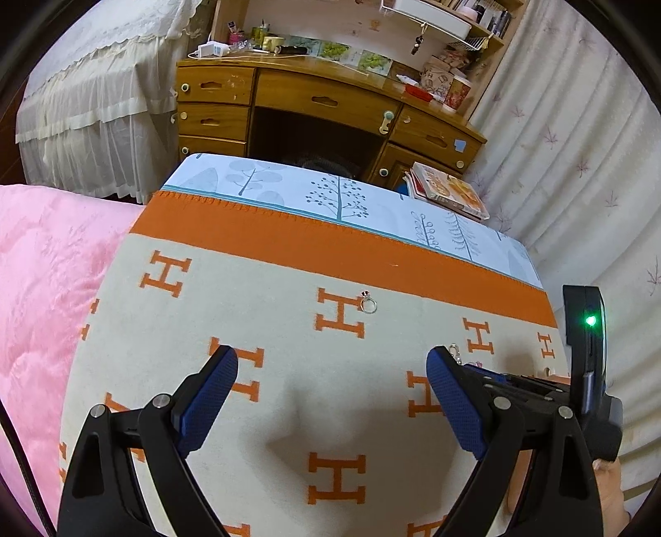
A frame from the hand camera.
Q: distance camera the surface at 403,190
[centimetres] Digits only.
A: 80.0
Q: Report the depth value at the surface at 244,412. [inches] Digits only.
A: 6.5
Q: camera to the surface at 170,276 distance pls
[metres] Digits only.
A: 0.208
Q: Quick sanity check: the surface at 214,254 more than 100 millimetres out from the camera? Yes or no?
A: Yes.
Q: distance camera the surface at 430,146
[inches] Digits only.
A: 30.6
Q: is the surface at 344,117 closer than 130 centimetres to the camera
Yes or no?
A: Yes.
